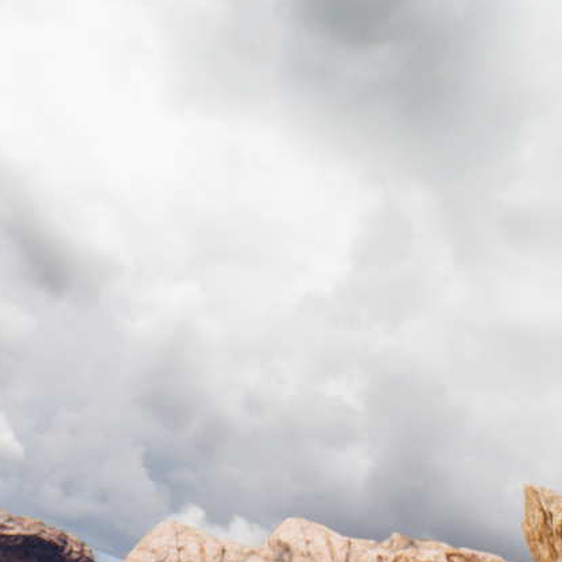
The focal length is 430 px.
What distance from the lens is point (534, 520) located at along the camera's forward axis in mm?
67341

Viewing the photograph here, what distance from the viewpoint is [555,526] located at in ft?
198

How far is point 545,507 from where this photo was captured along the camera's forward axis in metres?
64.7

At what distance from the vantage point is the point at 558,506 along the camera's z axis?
62986 mm
